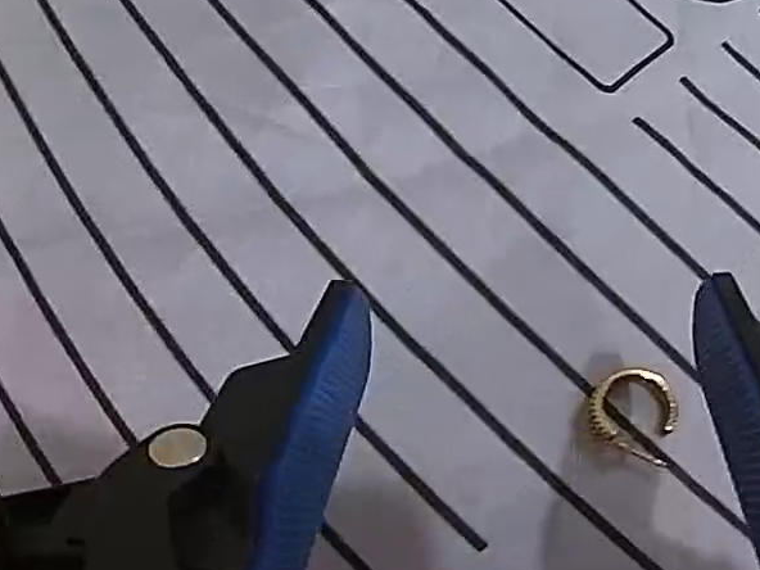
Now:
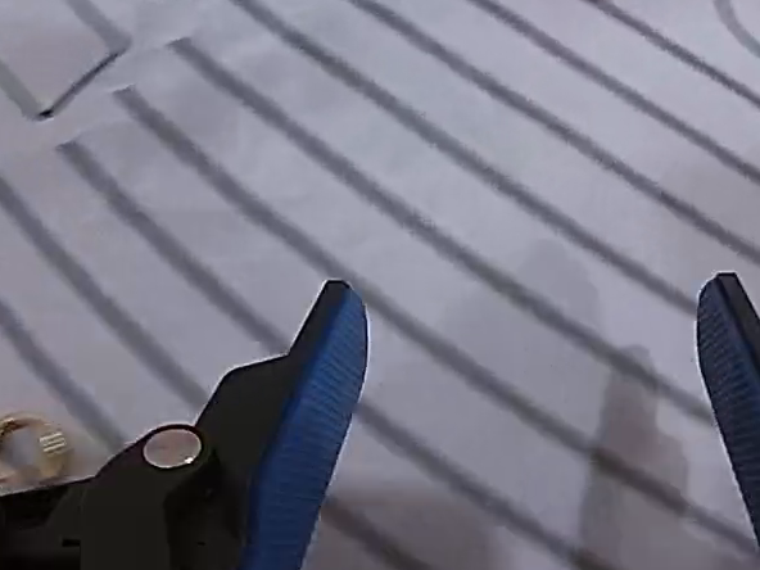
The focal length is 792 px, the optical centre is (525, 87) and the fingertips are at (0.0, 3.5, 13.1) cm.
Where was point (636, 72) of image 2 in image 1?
out of view
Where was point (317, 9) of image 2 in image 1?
out of view
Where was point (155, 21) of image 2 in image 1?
[698, 21]
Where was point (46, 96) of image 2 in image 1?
[607, 71]
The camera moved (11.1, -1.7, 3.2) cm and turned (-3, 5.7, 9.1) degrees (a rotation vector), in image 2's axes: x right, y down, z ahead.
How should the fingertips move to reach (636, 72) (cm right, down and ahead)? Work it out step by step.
Match in image 1: out of view, so can't triangulate
Depth by eye ≈ 18.6 cm
Right of the camera = (x − centre x) × depth ÷ focal length = (636 − 525) × 18.6 ÷ 792 = 2.6 cm
Down from the camera = (y − centre y) × depth ÷ focal length = (72 − 87) × 18.6 ÷ 792 = -0.4 cm
Offset = (right, down, depth) − fingertips = (2.6, -0.4, 18.6) − (0.0, 3.5, 13.1) = (2.6, -3.9, 5.5) cm
Would the fingertips close on that exact spot? no
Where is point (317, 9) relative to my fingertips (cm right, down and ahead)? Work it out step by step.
Match in image 1: out of view, so can't triangulate
Depth by eye ≈ 18.4 cm
Right of the camera ≈ -5.0 cm
Down from the camera ≈ -1.9 cm
Offset = (right, down, depth) − fingertips = (-5.0, -1.9, 18.4) − (0.0, 3.5, 13.1) = (-5.0, -5.4, 5.3) cm
Would the fingertips close on that exact spot? no
